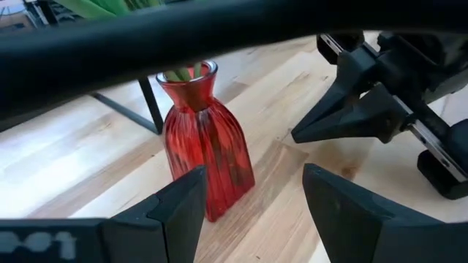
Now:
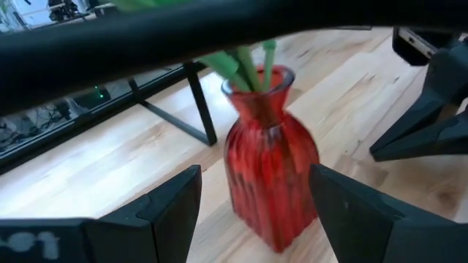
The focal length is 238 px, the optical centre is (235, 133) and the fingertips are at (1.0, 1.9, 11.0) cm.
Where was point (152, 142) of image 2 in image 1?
[102, 131]
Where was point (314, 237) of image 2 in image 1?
[244, 207]
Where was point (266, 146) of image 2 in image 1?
[195, 129]
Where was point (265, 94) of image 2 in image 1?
[191, 82]
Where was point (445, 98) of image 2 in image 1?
[345, 90]
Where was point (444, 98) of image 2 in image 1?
[344, 91]
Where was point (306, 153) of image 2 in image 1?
[231, 134]
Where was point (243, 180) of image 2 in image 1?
[180, 159]
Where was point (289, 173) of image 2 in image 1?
[217, 153]
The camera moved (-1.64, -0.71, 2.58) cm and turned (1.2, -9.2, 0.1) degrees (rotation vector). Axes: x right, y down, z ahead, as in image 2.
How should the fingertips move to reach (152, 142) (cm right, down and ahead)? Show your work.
Match in image 1: (102, 131)
Lens distortion: small
Without the rotation = (102, 131) rotated by (-1.2, 9.2, -0.1) degrees = (148, 136)
Parallax in y = 136 - 142 = -6 px, too small to triangulate
Depth ≈ 29.6 cm
Right of the camera = (x - centre x) * depth / focal length = (152 - 235) * 29.6 / 238 = -10.3 cm
Down from the camera = (y - centre y) * depth / focal length = (142 - 133) * 29.6 / 238 = 1.1 cm
From the fingertips = (right, down, depth) - fingertips = (-10.3, 1.1, 29.6) - (1.0, 1.9, 11.0) = (-11.3, -0.8, 18.6) cm
Between the fingers? no
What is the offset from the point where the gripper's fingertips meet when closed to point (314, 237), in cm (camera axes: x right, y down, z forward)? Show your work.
Match in image 1: (244, 207)
Lens distortion: small
Without the rotation = (244, 207) rotated by (-1.2, 9.2, -0.1) degrees = (283, 214)
Parallax in x = 283 - 314 = -31 px
Pixels from centre = 283 - 235 = 48 px
Depth = (focal length * move right - pixels from centre * move ahead) / parallax = (238 * (-1.64) - 48 * 2.58) / (-31) = (-390.32 - 123.84) / (-31) = -514.16 / (-31) = 16.6 cm
Right of the camera = (x - centre x) * depth / focal length = (314 - 235) * 16.6 / 238 = 5.5 cm
Down from the camera = (y - centre y) * depth / focal length = (237 - 133) * 16.6 / 238 = 7.3 cm
From the fingertips = (right, down, depth) - fingertips = (5.5, 7.3, 16.6) - (1.0, 1.9, 11.0) = (4.5, 5.4, 5.6) cm
Between the fingers? no
